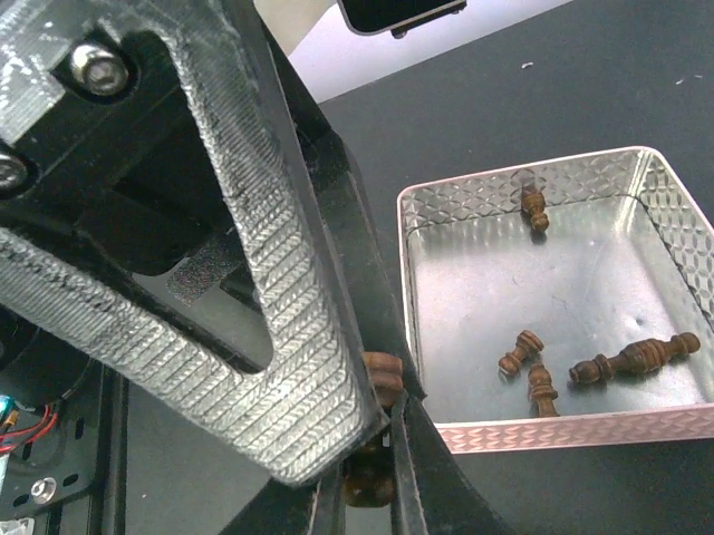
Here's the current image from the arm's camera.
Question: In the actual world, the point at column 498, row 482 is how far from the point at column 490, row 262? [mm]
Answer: A string stretched from the point at column 498, row 482 to the point at column 490, row 262 would measure 146 millimetres.

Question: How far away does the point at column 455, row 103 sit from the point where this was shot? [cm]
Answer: The point at column 455, row 103 is at a depth of 44.2 centimetres.

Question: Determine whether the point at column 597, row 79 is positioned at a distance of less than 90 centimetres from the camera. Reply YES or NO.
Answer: YES

